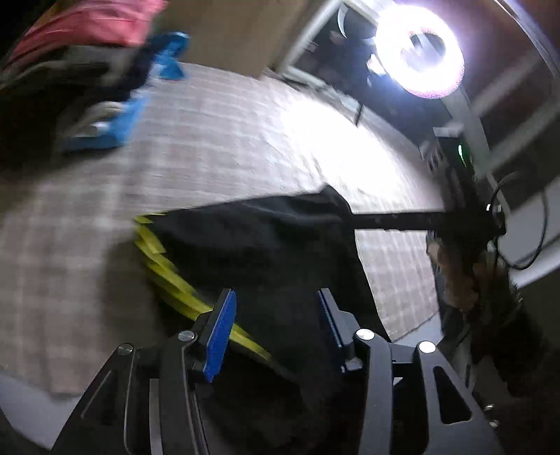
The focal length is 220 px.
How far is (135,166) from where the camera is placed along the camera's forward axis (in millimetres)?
176

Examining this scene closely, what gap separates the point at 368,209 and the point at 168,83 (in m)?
0.388

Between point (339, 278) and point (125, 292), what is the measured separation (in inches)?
7.75

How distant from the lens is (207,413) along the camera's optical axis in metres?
0.119

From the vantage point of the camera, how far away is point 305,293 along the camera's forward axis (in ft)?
0.620

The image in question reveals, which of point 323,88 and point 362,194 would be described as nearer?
point 362,194

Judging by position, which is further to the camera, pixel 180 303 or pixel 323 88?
pixel 323 88

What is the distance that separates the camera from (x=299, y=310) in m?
0.178

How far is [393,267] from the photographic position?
299mm

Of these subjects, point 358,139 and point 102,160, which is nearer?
point 102,160

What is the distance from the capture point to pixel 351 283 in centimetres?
21.1

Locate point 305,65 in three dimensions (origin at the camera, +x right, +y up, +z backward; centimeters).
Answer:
(8.5, 53.1, -51.4)

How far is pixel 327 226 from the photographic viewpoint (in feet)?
0.696

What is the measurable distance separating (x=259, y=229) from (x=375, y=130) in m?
0.582

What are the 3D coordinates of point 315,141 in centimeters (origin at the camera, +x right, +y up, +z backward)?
(6.5, 16.1, -34.2)

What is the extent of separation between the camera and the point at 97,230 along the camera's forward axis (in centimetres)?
13.5

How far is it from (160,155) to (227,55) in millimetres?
350

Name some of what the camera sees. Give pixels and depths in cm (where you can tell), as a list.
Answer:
- ring lamp (418, 53)
- garment (266, 245): 18.4 cm
